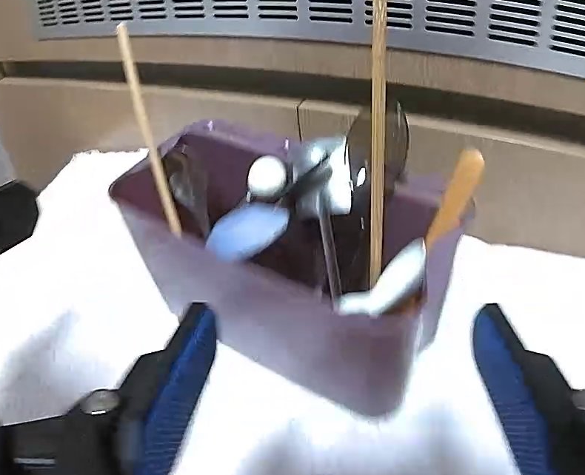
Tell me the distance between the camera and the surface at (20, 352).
Around 29.5 cm.
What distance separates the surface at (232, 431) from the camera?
24.6 cm or so.
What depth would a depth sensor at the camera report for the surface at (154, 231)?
I'd say 22.9 cm.
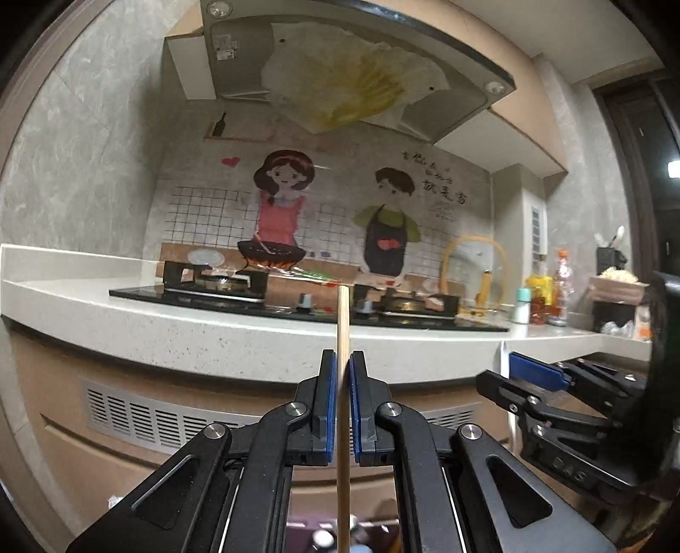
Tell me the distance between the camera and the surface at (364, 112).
Around 68.1 cm.
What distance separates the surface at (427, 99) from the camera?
66.6 cm or so.
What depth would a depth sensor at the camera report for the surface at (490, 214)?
I'd say 103.7 cm.
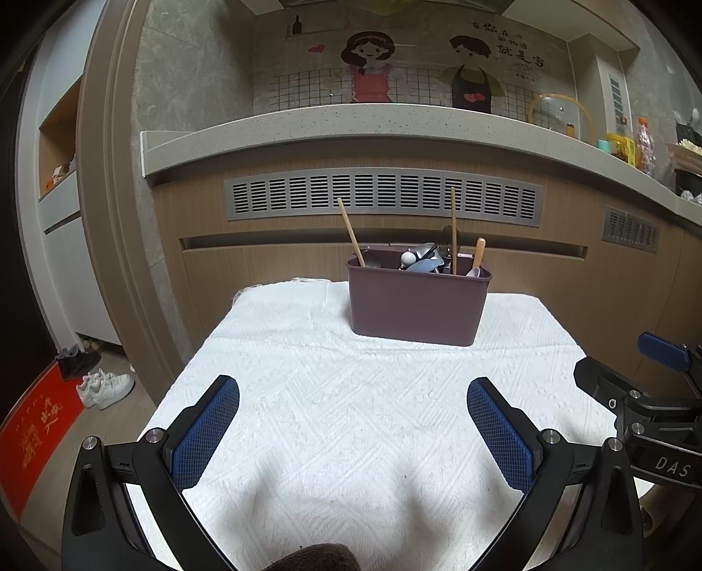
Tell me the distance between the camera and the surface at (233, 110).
Around 69.5 cm.
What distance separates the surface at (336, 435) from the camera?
23.7 cm or so.
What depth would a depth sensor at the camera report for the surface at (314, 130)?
I'd say 36.2 cm.
